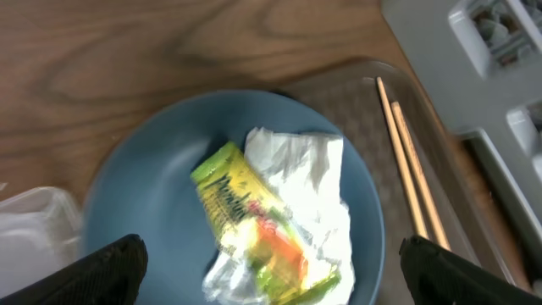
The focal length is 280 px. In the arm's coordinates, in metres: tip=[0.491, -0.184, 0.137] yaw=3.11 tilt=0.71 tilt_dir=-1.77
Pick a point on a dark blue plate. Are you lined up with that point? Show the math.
Dark blue plate: at (144, 203)
Spot straight below the gripper: (249, 234)
Gap right in the picture ~ -0.079 m
Gap up in the picture ~ 0.021 m
Picture right, in the arm's axes = (cos(yaw), sin(yaw)) = (cos(3.11), sin(3.11)) = (-1.000, 0.032)
Picture up, in the arm's axes = (-sin(yaw), cos(yaw)) = (-0.032, -1.000)
Move = gap right * picture right + gap up * picture up = -0.079 * (-1.000, 0.032) + 0.021 * (-0.032, -1.000) = (0.078, -0.024) m
Target = tip + move = (0.491, -0.184) + (0.078, -0.024) = (0.569, -0.208) m
Distance to move = sqrt(0.078**2 + (-0.024)**2) = 0.082 m
Lined up (within 0.02 m)? 0.082 >= 0.02, so no
